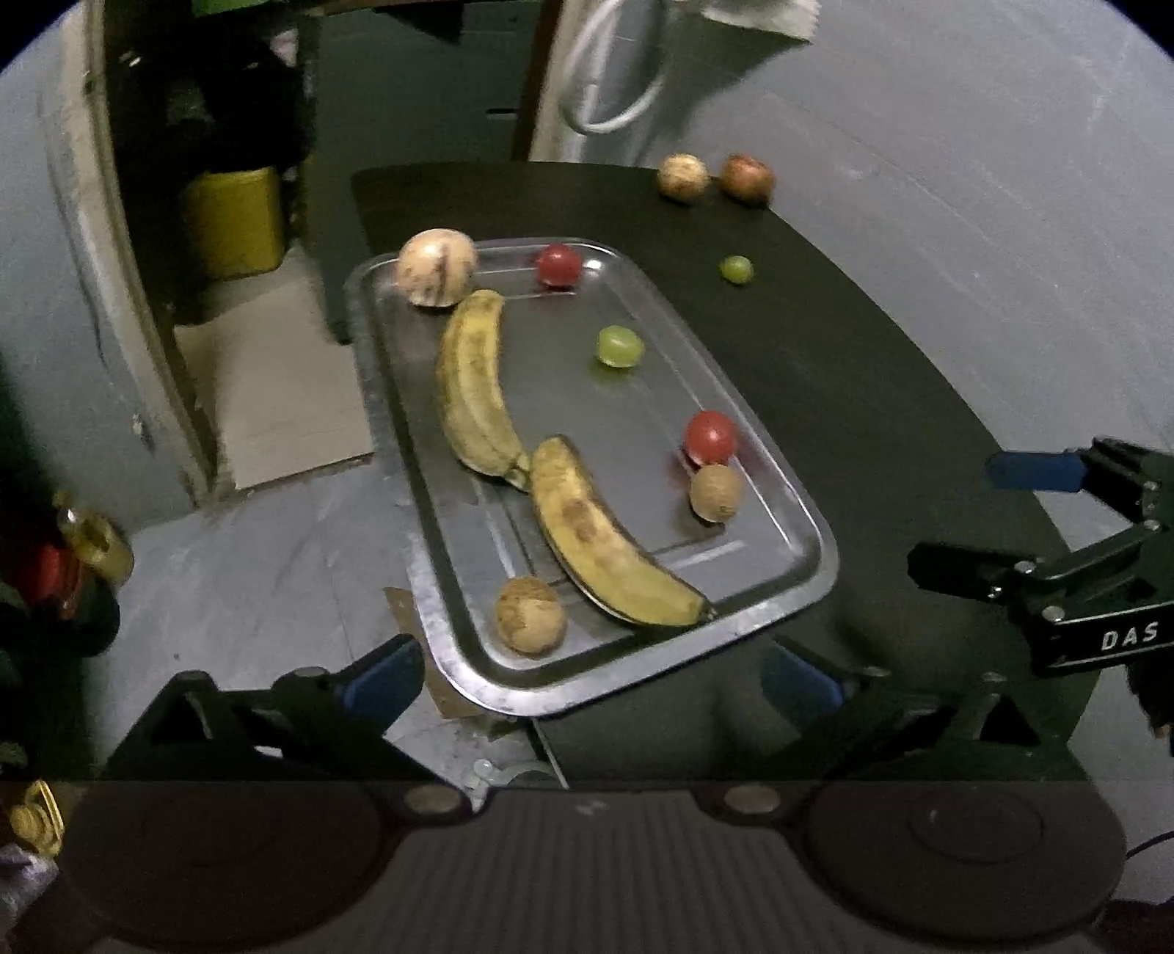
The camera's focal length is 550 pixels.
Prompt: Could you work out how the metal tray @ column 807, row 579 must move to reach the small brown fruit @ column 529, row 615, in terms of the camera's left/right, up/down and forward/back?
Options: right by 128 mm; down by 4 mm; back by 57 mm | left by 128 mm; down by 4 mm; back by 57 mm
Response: left by 128 mm; down by 4 mm; back by 57 mm

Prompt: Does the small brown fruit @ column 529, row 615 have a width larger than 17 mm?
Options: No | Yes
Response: Yes

